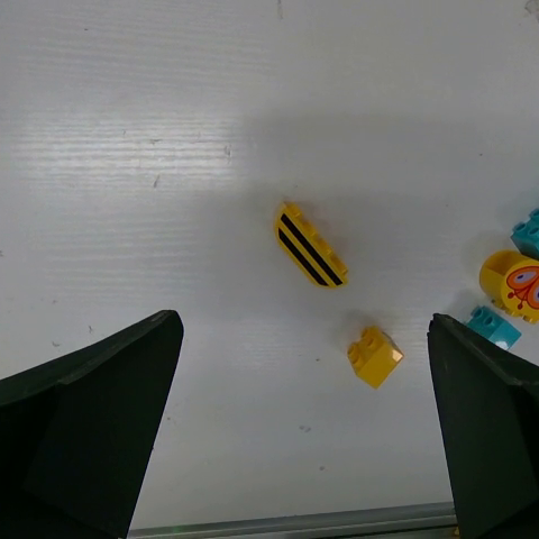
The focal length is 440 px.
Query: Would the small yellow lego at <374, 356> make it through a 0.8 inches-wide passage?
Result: no
